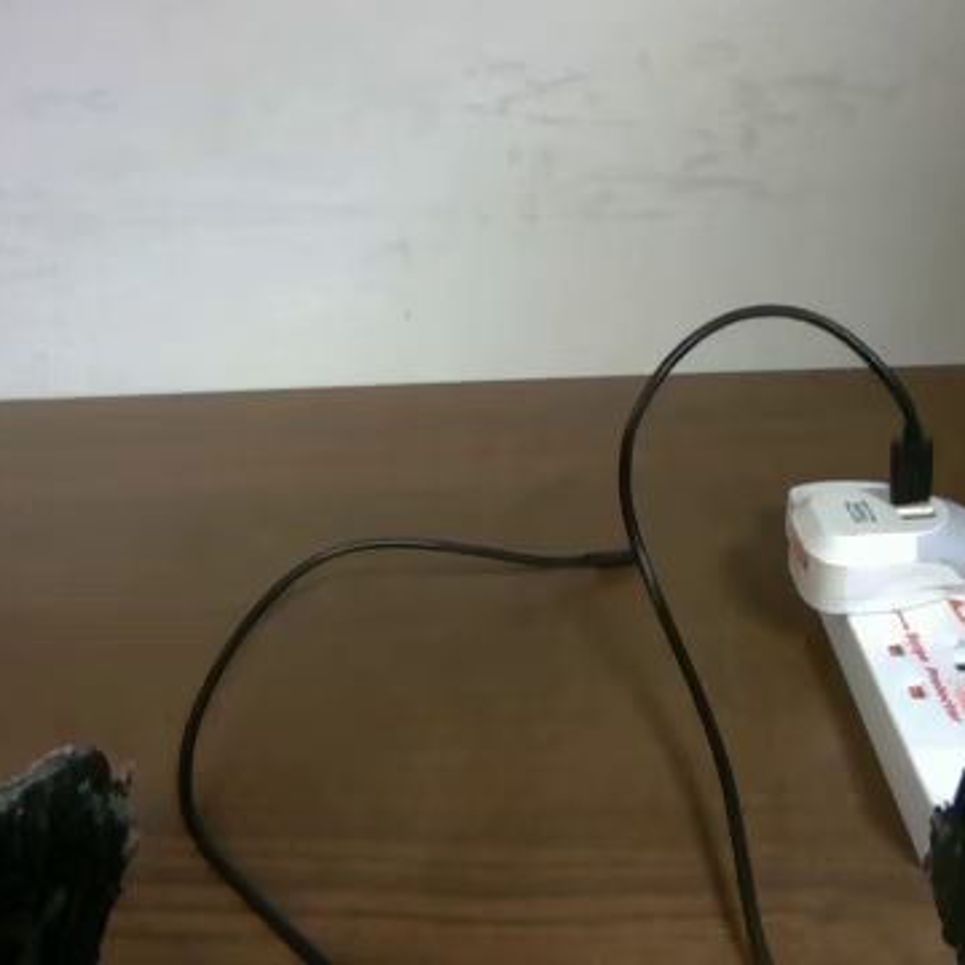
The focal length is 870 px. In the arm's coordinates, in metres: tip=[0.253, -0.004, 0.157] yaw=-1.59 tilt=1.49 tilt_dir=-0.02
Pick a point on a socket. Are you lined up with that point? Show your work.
Socket: at (950, 682)
Where the gripper would land if it went straight down: below the picture
Offset right in the picture ≈ 0.138 m
Offset up in the picture ≈ 0.169 m
Picture right, in the arm's axes = (cos(yaw), sin(yaw)) = (cos(-1.59), sin(-1.59)) = (-0.019, -1.000)
Picture up, in the arm's axes = (-sin(yaw), cos(yaw)) = (1.000, -0.019)
Move = offset right × picture right + offset up × picture up = 0.138 × (-0.019, -1.000) + 0.169 × (1.000, -0.019) = (0.166, -0.141) m
Target = tip + move = (0.253, -0.004) + (0.166, -0.141) = (0.419, -0.145) m
Distance to move = √(0.166² + (-0.141)²) = 0.218 m
Lined up (within 0.02 m)? 0.218 ≥ 0.02, so no
